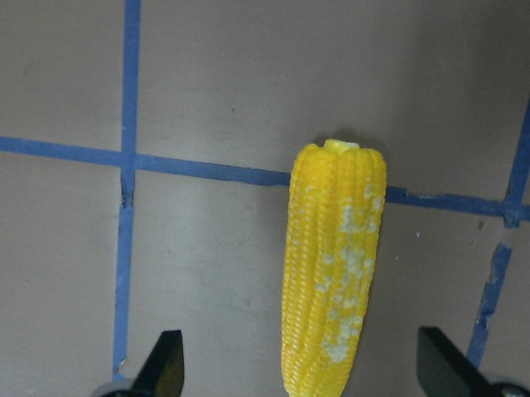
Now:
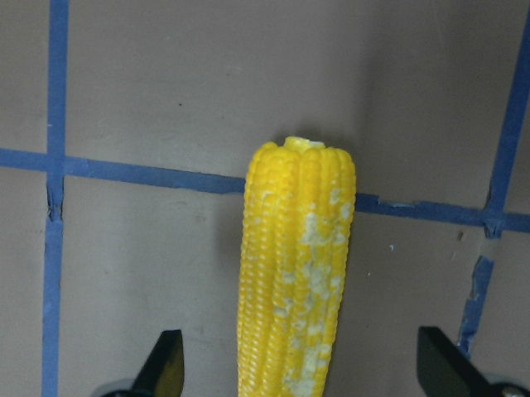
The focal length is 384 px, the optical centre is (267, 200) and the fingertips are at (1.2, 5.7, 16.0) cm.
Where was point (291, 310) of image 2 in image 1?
[330, 286]
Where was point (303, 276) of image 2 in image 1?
[341, 258]
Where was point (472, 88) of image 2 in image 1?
[494, 95]
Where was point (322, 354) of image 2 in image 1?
[355, 324]
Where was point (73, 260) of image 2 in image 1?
[141, 240]
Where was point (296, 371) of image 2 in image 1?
[333, 338]
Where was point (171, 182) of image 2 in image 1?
[224, 176]
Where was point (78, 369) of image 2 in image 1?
[144, 332]
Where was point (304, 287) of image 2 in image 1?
[341, 267]
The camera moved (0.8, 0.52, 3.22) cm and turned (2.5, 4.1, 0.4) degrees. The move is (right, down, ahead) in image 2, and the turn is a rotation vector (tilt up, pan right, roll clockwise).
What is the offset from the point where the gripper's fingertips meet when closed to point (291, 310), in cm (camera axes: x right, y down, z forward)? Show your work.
Match in image 1: (330, 286)
Lens distortion: small
With the camera's turn undone = (330, 286) rotated by (-2.5, -4.1, -0.4) degrees = (303, 303)
Parallax in x = 303 - 291 = 12 px
Pixels from centre = 303 - 267 = 36 px
Depth = (focal length · move right - pixels from centre · move ahead) / parallax = (384 · 0.8 - 36 · 3.22) / 12 = (307.2 - 115.92) / 12 = 191.28 / 12 = 15.9 cm
Right of the camera = (x - centre x) · depth / focal length = (291 - 267) · 15.9 / 384 = 1.0 cm
Down from the camera = (y - centre y) · depth / focal length = (310 - 200) · 15.9 / 384 = 4.6 cm
Offset = (right, down, depth) - fingertips = (1.0, 4.6, 15.9) - (1.2, 5.7, 16.0) = (-0.2, -1.1, -0.1) cm
Would closing now pinch that exact spot? maybe
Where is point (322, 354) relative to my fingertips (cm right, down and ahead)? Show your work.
Match in image 1: (355, 324)
Lens distortion: small
With the camera's turn undone = (355, 324) rotated by (-2.5, -4.1, -0.4) degrees = (329, 340)
Parallax in y = 340 - 354 = -14 px
Pixels from centre = 340 - 200 = 140 px
Depth = (focal length · move down - pixels from centre · move ahead) / parallax = (384 · 0.52 - 140 · 3.22) / (-14) = (199.68 - 450.8) / (-14) = -251.12 / (-14) = 17.9 cm
Right of the camera = (x - centre x) · depth / focal length = (322 - 267) · 17.9 / 384 = 2.6 cm
Down from the camera = (y - centre y) · depth / focal length = (354 - 200) · 17.9 / 384 = 7.2 cm
Offset = (right, down, depth) - fingertips = (2.6, 7.2, 17.9) - (1.2, 5.7, 16.0) = (1.4, 1.5, 1.9) cm
Would closing now pinch that exact spot? no
